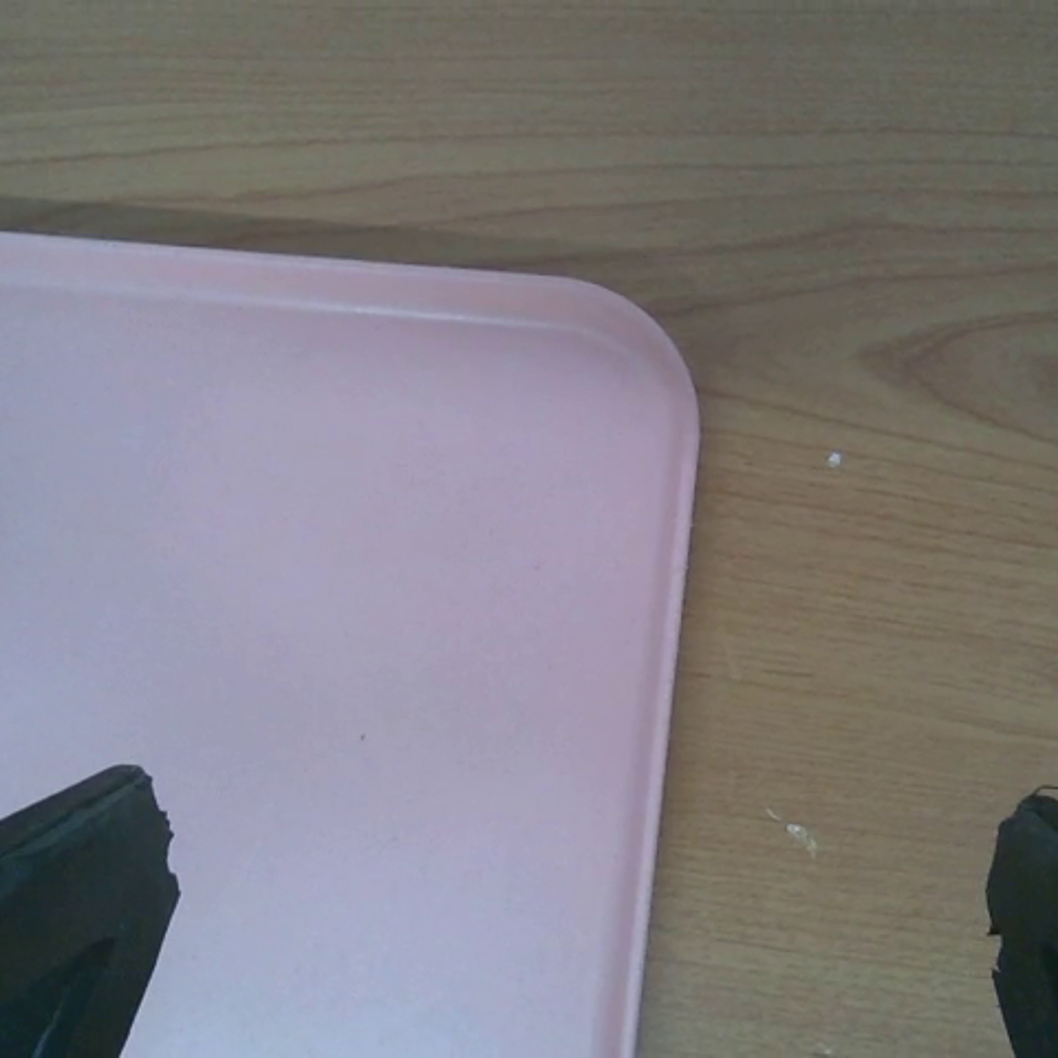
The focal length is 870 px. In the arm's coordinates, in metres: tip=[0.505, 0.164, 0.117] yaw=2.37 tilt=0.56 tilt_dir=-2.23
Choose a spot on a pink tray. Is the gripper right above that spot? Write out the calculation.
Pink tray: pixel (314, 541)
Where the gripper would land: (618, 725)
Gap right in the picture ≈ -0.072 m
Gap up in the picture ≈ 0.042 m
Picture right, in the arm's axes = (cos(yaw), sin(yaw)) = (cos(2.37), sin(2.37)) = (-0.717, 0.697)
Picture up, in the arm's axes = (-sin(yaw), cos(yaw)) = (-0.697, -0.717)
Move = gap right * picture right + gap up * picture up = -0.072 * (-0.717, 0.697) + 0.042 * (-0.697, -0.717) = (0.022, -0.080) m
New position = tip + move = (0.505, 0.164) + (0.022, -0.080) = (0.527, 0.084) m
Length of the move = sqrt(0.022^2 + (-0.080)^2) = 0.083 m
Lined up (within 0.02 m)? 0.083 >= 0.02, so no
